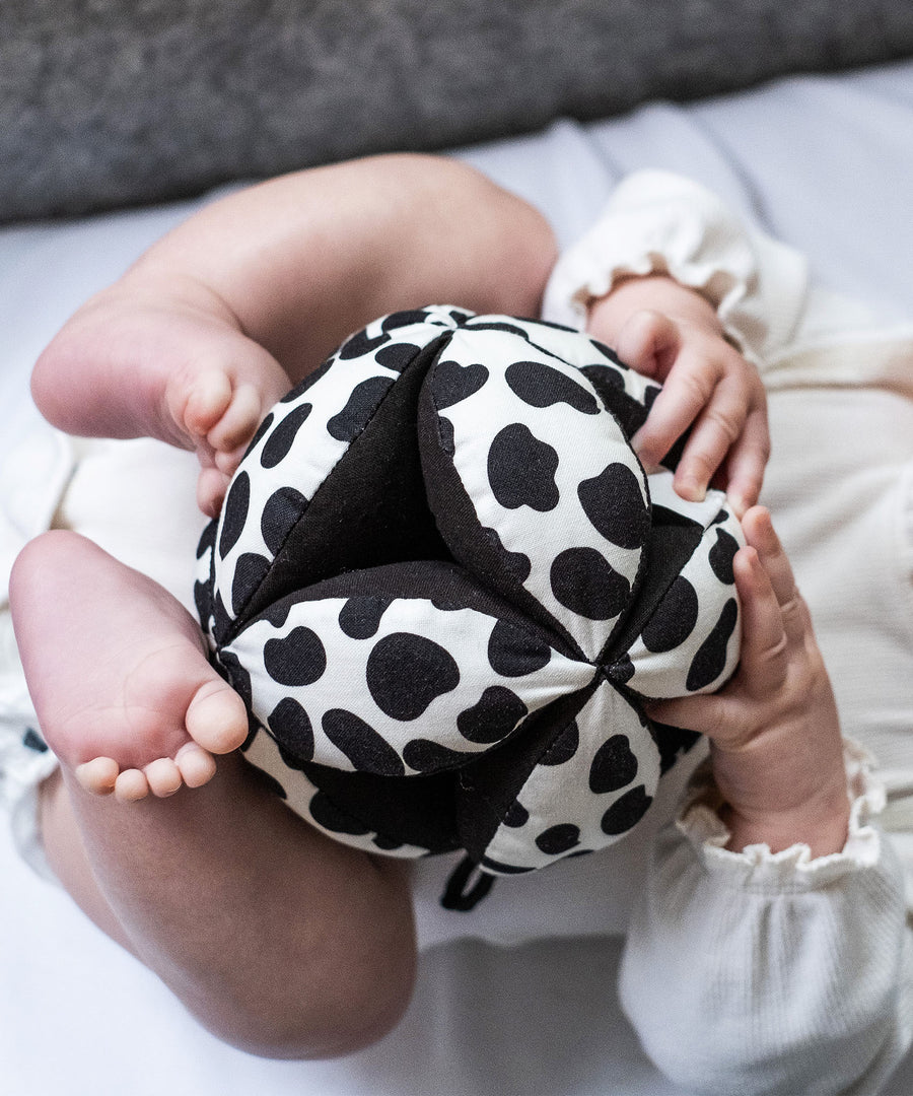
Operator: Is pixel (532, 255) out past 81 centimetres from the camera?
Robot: no
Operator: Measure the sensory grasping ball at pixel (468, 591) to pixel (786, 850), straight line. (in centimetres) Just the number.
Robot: 14
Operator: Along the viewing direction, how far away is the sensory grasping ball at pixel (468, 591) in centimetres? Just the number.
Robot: 38
